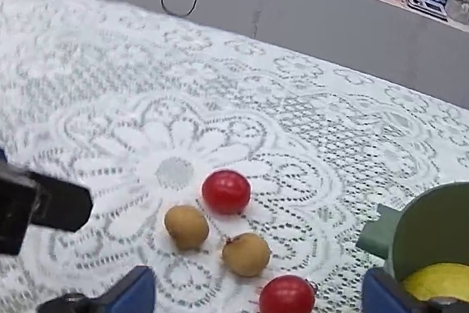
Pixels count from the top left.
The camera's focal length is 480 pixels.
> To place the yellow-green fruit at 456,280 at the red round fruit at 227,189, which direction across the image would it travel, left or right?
left
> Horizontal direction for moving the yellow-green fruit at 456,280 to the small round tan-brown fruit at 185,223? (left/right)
left
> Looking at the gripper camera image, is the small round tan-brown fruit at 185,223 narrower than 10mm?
No.
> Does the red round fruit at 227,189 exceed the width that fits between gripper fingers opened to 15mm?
Yes.
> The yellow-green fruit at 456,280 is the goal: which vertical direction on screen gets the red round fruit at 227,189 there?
down
